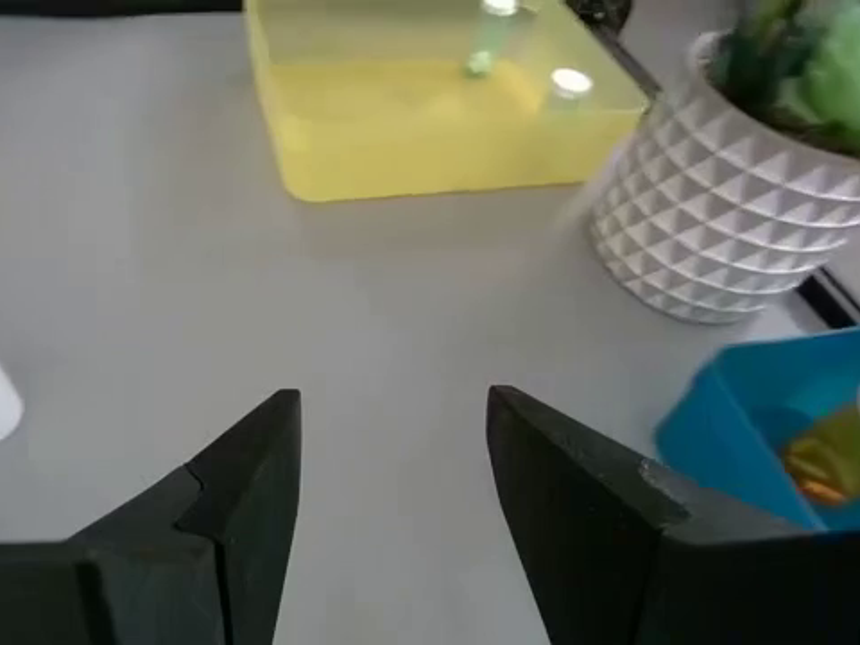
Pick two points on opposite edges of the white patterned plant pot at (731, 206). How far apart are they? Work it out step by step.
Physical size ≈ 12.2 cm
Edge pixels: (634, 138), (818, 266)
Size in the image = √((818 - 634)² + (266 - 138)²) = 224 px
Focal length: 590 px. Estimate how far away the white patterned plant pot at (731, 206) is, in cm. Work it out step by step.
Depth = focal length × physical size / size in the image = 590 × 12.2 / 224 = 32.1 cm
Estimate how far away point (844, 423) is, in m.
0.275
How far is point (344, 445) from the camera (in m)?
0.285
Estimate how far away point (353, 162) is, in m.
0.360
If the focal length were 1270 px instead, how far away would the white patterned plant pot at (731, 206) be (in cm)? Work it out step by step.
Depth = focal length × physical size / size in the image = 1270 × 12.2 / 224 = 69.2 cm
